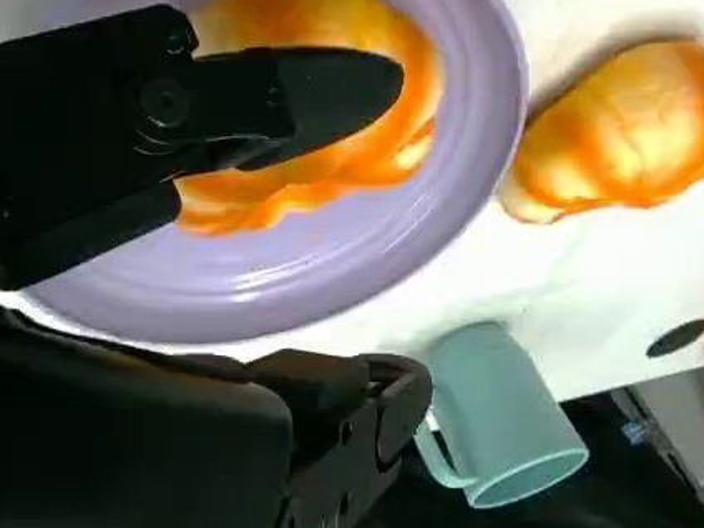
The surface at [447, 467] is more remote from the camera than the surface at [603, 48] by 4.5 in.
The estimated depth of the surface at [457, 161] from the camera is 10.5 in.
Between the surface at [457, 161] and the surface at [447, 467], the distance is 7.8 in.
From the camera's viewpoint, the closer of the surface at [434, 321] and the surface at [424, 24] is the surface at [424, 24].
Straight-line distance, the surface at [352, 316] to the surface at [434, 321]: 2.5 in.
The range from the camera to the surface at [352, 316] is 14.2 in.
Looking through the camera, the surface at [684, 4] is about 10.4 in away.
